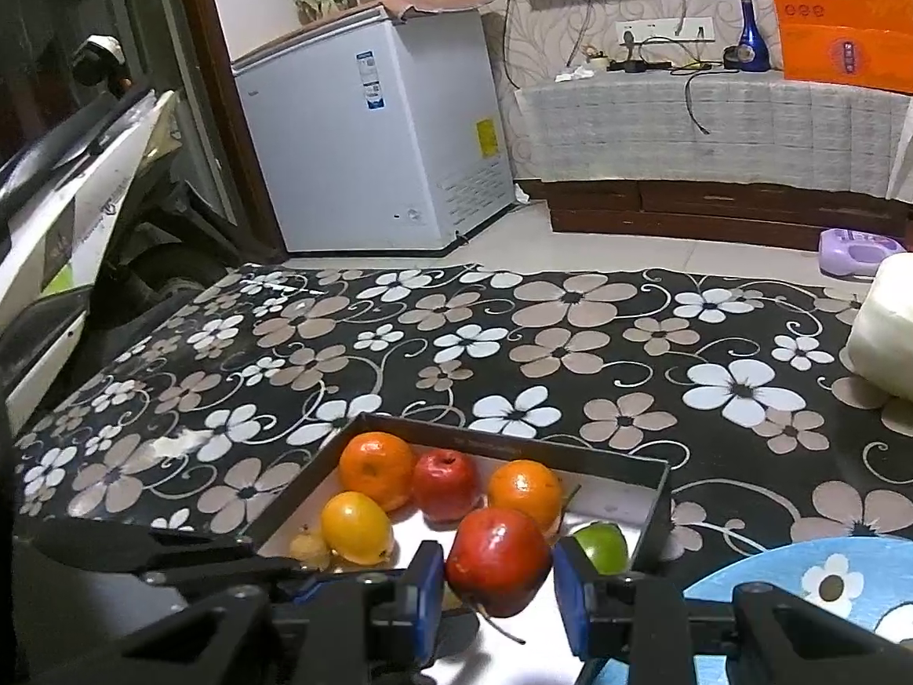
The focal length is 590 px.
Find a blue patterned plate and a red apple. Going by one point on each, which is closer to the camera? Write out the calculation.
Blue patterned plate: pixel (878, 581), depth ~ 18.8 cm
Red apple: pixel (498, 569), depth ~ 13.9 cm
Depths: 13.9 < 18.8
Closer to the camera: red apple
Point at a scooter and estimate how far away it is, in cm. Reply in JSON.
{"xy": [55, 227], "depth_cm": 84.2}
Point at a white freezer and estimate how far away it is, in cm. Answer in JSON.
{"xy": [376, 141], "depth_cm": 174.3}
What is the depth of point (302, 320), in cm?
56.0
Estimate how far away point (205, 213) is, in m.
1.258
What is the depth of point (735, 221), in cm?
156.4
